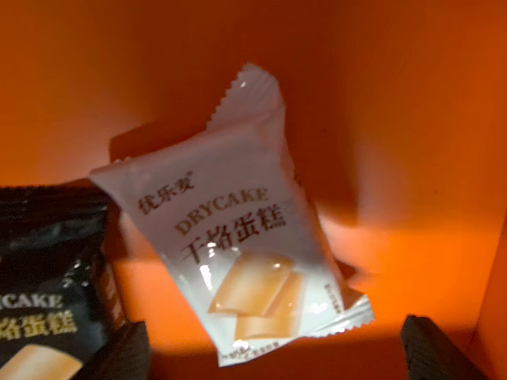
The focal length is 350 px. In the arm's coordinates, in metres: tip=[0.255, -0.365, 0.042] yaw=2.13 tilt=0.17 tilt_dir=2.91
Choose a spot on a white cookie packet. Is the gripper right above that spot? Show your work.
White cookie packet: at (213, 199)
Where the gripper would land: (272, 303)
Gap right in the image ≈ -0.016 m
Gap up in the image ≈ 0.033 m
Image right, in the arm's axes = (cos(yaw), sin(yaw)) = (cos(2.13), sin(2.13)) = (-0.531, 0.848)
Image up, in the arm's axes = (-sin(yaw), cos(yaw)) = (-0.848, -0.531)
Move = gap right × image right + gap up × image up = -0.016 × (-0.531, 0.848) + 0.033 × (-0.848, -0.531) = (-0.019, -0.031) m
New position = tip + move = (0.255, -0.365) + (-0.019, -0.031) = (0.236, -0.396) m
Length of the move = √((-0.019)² + (-0.031)²) = 0.036 m
Lined up (within 0.02 m)? 0.036 ≥ 0.02, so no
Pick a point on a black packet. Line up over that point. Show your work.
Black packet: at (18, 265)
Where the gripper would land: (272, 303)
Gap right in the image ≈ -0.070 m
Gap up in the image ≈ 0.017 m
Image right, in the arm's axes = (cos(yaw), sin(yaw)) = (cos(2.13), sin(2.13)) = (-0.531, 0.848)
Image up, in the arm's axes = (-sin(yaw), cos(yaw)) = (-0.848, -0.531)
Move = gap right × image right + gap up × image up = -0.070 × (-0.531, 0.848) + 0.017 × (-0.848, -0.531) = (0.023, -0.068) m
New position = tip + move = (0.255, -0.365) + (0.023, -0.068) = (0.278, -0.433) m
Length of the move = √(0.023² + (-0.068)²) = 0.072 m
Lined up already (within 0.02 m)? 0.072 ≥ 0.02, so no
